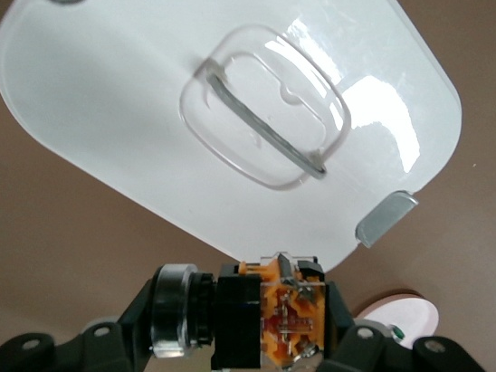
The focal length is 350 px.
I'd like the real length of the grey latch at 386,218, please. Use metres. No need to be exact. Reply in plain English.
The span of the grey latch at 386,218 along its longest direction is 0.06 m.
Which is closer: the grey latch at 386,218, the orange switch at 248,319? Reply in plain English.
Weighing the grey latch at 386,218 against the orange switch at 248,319 for camera distance, the nearer is the orange switch.
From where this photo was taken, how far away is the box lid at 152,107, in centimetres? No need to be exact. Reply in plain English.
The distance from the camera to the box lid at 152,107 is 24 cm.
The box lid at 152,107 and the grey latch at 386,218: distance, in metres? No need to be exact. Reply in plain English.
As the crow flies, the box lid at 152,107 to the grey latch at 386,218 is 0.22 m.
